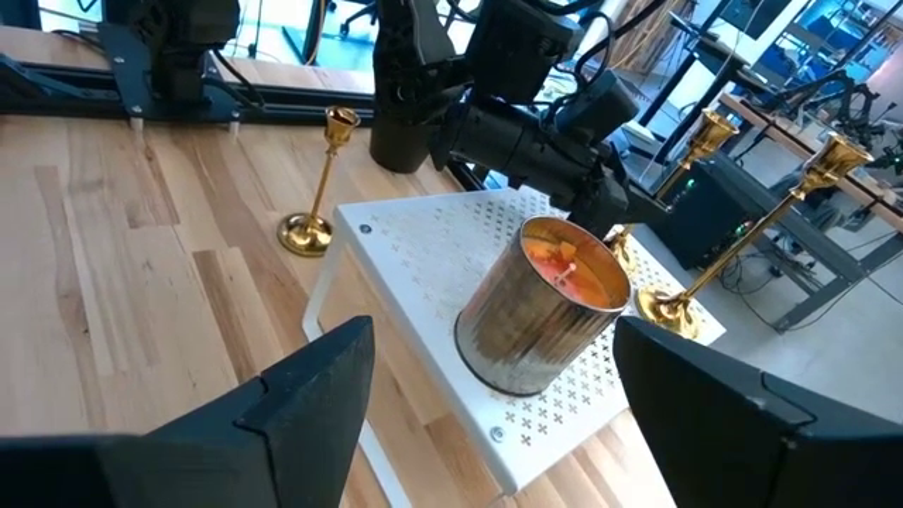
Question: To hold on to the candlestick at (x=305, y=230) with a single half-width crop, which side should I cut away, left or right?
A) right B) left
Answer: A

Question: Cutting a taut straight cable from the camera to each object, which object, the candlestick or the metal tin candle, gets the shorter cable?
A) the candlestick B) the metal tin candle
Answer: B

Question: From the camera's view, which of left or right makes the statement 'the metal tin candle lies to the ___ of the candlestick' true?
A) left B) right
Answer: B

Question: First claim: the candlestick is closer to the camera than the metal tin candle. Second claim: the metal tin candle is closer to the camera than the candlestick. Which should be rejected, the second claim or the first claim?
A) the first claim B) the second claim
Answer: A

